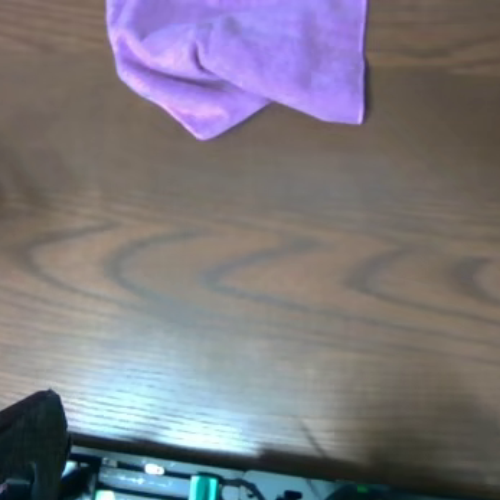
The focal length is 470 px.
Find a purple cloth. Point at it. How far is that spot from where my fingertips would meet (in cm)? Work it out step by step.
Where the fingertips would meet: pixel (283, 429), depth ≈ 9.5 cm
Purple cloth: pixel (216, 56), depth ≈ 42.3 cm
Forward = object depth - fingertip depth = 42.3 - 9.5 = 32.8 cm
Right of the fingertips ≈ -6.1 cm
Down from the fingertips ≈ -21.7 cm
Total distance = √(forward² + right² + down²) = √(32.8² + (-6.1)² + (-21.7)²) = 39.8 cm
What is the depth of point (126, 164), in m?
0.466
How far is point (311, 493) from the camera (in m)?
0.387
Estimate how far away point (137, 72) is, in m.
0.455
